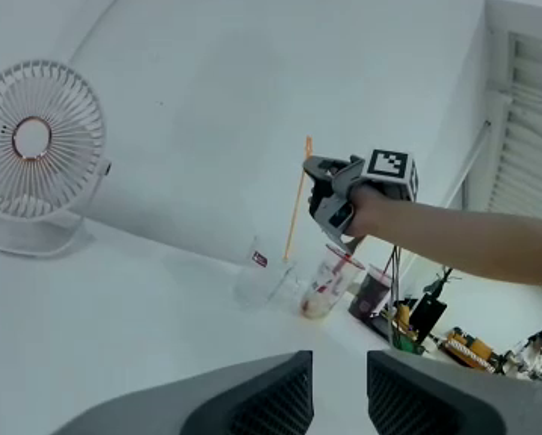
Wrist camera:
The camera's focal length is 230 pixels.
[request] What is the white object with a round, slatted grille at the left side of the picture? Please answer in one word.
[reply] Fan
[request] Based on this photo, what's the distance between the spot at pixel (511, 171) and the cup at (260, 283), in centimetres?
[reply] approx. 312.5 centimetres
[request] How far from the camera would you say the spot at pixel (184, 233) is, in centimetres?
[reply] approx. 52.0 centimetres
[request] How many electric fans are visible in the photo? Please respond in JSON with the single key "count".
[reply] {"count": 1}
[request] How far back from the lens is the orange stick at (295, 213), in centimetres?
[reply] approx. 66.5 centimetres
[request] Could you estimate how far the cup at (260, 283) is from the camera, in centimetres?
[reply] approx. 34.8 centimetres
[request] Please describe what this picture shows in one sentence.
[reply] A person's arm, with a gripper device bearing a square black-and-white marker at the hand, reaches over a white table holding several cups and a white fan, while the dark-tipped jaws of another gripper appear at the bottom edge.
